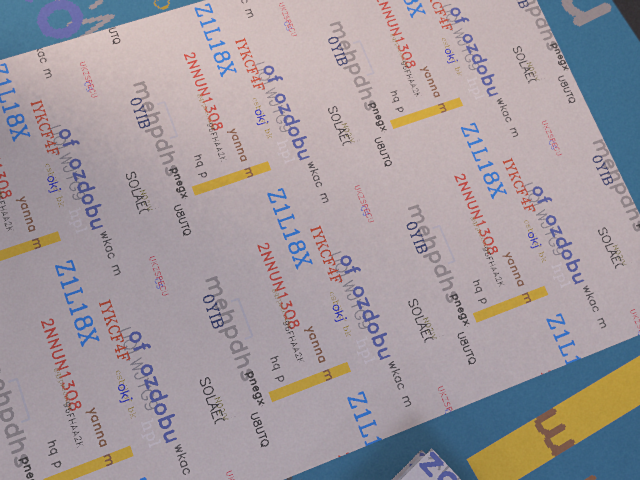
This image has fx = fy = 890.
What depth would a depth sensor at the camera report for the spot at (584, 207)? About 15.8 inches
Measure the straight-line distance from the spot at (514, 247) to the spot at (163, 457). About 6.8 inches
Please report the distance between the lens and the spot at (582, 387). About 15.0 inches
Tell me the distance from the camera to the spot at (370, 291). About 15.0 inches
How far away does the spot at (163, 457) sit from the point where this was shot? About 13.9 inches
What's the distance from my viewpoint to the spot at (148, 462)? About 13.9 inches
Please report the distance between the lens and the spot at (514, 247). About 15.5 inches
